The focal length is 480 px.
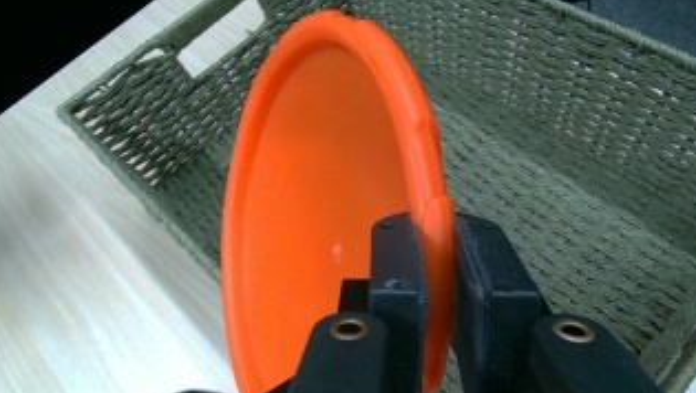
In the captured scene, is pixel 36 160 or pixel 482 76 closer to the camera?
pixel 482 76

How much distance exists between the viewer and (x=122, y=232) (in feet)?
1.41

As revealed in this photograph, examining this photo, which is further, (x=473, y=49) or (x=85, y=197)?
(x=85, y=197)

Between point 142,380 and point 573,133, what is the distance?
1.228ft

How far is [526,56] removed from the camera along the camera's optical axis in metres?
0.34

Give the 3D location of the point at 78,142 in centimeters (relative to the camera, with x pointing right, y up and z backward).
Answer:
(-26.5, 5.3, -49.5)

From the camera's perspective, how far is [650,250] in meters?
0.32

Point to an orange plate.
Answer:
(330, 193)

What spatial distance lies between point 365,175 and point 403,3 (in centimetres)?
27.2

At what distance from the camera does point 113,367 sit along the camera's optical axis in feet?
1.21

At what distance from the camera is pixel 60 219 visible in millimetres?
452

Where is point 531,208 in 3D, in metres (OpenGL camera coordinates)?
(0.138, -0.009, -0.351)

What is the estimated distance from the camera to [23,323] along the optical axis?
40.6 cm

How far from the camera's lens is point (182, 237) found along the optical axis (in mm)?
266

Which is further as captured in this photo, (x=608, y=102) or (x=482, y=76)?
(x=482, y=76)

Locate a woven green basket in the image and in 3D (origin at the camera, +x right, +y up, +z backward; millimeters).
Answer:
(624, 107), at (182, 59, -305)

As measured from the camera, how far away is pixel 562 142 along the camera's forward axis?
372mm

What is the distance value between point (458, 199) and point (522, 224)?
0.169 feet

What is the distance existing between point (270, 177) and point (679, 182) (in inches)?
10.83
